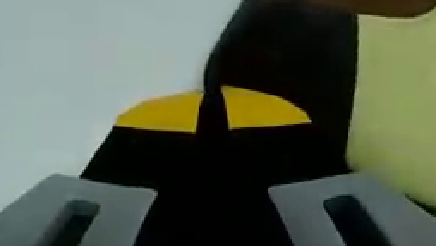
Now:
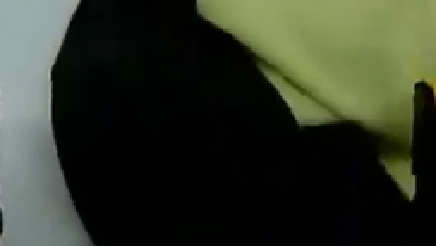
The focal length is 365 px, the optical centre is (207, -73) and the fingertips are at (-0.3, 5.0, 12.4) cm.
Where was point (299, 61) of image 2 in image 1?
out of view
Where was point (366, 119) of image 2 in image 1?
out of view
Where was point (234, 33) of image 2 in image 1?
[400, 182]
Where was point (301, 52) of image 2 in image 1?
out of view
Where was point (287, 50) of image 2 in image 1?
out of view
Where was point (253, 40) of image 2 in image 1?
[422, 185]
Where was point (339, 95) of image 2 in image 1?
out of view
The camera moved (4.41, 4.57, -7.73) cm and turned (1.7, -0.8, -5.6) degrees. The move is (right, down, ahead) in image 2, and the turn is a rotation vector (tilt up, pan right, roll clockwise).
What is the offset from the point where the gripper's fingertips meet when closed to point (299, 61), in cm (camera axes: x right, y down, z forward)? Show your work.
In image 1: out of view, so can't triangulate
Depth by eye ≈ 14.6 cm
Right of the camera ≈ 4.0 cm
Down from the camera ≈ 5.7 cm
From the fingertips = (right, down, depth) - fingertips = (4.0, 5.7, 14.6) - (-0.3, 5.0, 12.4) = (4.3, 0.7, 2.2) cm
Between the fingers? no
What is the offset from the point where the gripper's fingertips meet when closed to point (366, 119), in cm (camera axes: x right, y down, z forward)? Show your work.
In image 1: out of view, so can't triangulate
Depth by eye ≈ 13.0 cm
Right of the camera ≈ 6.8 cm
Down from the camera ≈ 8.2 cm
From the fingertips = (right, down, depth) - fingertips = (6.8, 8.2, 13.0) - (-0.3, 5.0, 12.4) = (7.1, 3.2, 0.6) cm
Between the fingers? no
